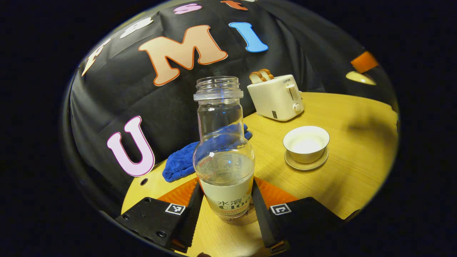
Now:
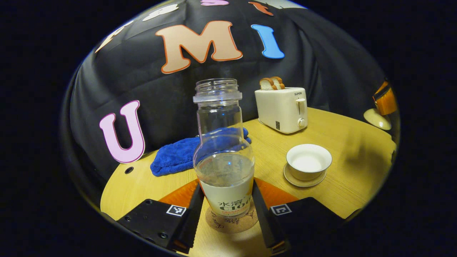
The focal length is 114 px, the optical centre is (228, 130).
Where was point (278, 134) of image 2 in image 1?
[276, 123]
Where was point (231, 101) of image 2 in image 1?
moved
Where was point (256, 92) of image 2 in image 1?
[248, 87]
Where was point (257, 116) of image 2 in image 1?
[254, 109]
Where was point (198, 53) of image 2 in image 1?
[184, 60]
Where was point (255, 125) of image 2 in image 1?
[254, 118]
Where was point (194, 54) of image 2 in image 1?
[181, 63]
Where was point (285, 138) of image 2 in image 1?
[284, 125]
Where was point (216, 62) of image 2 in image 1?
[204, 66]
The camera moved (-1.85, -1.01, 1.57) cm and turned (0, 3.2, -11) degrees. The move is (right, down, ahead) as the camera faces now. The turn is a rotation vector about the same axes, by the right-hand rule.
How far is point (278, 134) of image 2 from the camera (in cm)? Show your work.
Same point in image 1: (276, 123)
Lens distortion: small
Corrected for the turn = (276, 123) rotated by (0, -3.2, 11) degrees = (269, 132)
Parallax in x = 269 - 278 = -9 px, too small to triangulate
Depth by eye ~ 36.6 cm
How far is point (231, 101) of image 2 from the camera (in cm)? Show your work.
Same point in image 1: it moved, so can't triangulate
Depth by eye ~ 8.1 cm
